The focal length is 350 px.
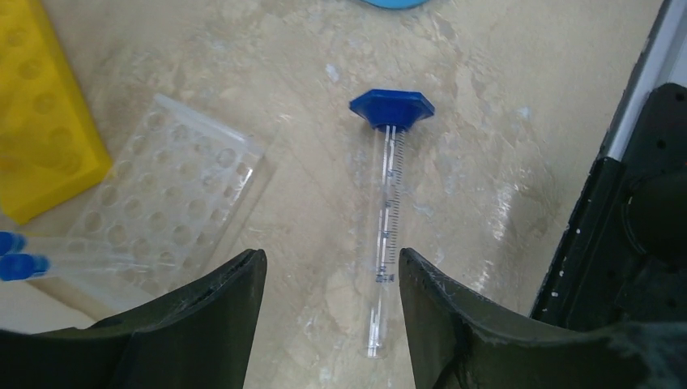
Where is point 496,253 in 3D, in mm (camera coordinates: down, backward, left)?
(39, -244, -104)

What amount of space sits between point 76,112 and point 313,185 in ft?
0.607

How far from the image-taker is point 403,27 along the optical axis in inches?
10.94

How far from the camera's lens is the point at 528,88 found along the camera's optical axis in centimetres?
26.6

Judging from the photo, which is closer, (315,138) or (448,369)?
(448,369)

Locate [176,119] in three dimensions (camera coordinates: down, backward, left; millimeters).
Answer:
(-60, -264, 131)

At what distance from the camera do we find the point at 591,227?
0.791 ft

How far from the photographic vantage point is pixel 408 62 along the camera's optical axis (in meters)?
0.272

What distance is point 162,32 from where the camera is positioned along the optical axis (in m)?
0.282

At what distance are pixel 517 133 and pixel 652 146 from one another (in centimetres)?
9.1

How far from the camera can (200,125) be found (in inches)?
10.08

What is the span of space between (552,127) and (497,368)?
0.257 m

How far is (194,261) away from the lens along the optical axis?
0.811ft

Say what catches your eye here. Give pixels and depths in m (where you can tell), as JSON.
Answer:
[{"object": "thin clear graduated tube", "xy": [386, 227]}, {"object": "packet", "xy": [173, 194], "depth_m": 0.256}]

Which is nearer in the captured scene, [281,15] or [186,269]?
[186,269]

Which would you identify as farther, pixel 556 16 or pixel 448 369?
pixel 556 16

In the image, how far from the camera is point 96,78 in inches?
10.86

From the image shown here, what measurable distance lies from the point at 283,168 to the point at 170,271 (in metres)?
0.108
